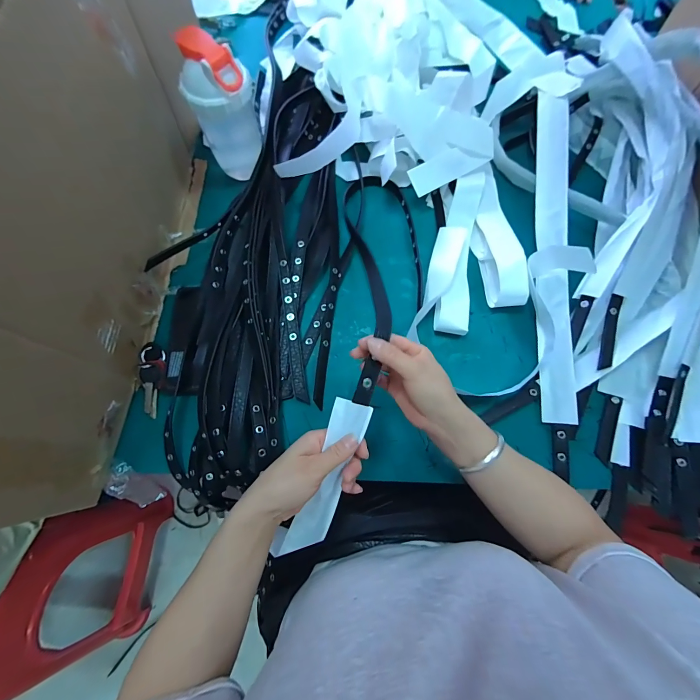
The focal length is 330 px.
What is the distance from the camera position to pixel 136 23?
41.2cm

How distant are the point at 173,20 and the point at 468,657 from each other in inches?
31.10

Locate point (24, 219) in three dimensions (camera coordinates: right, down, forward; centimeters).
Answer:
(-27.9, -11.2, 28.3)

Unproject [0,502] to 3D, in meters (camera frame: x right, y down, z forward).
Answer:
(-0.324, 0.141, 0.305)

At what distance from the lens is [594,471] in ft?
1.468

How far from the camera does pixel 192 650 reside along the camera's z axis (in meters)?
0.290

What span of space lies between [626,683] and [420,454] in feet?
0.909

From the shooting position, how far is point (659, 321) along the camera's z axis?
18.23 inches

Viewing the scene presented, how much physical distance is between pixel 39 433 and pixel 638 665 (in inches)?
20.34

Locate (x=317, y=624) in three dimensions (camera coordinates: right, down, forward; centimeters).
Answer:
(-2.5, 21.2, 25.6)

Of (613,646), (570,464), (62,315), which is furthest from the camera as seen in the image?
(570,464)

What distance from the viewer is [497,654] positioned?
21.2cm

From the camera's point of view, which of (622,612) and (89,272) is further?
(89,272)

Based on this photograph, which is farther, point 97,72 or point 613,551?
point 97,72

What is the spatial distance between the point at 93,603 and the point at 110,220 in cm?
117.1

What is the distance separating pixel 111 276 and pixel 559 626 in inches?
21.47

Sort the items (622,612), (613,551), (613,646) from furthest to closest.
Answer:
(613,551), (622,612), (613,646)

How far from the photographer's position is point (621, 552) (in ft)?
0.985

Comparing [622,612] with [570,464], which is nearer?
[622,612]

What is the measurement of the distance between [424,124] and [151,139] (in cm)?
41.0

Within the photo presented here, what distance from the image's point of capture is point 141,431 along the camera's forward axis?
18.53 inches

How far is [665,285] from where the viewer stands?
0.491 metres

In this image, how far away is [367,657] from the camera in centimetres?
22.1
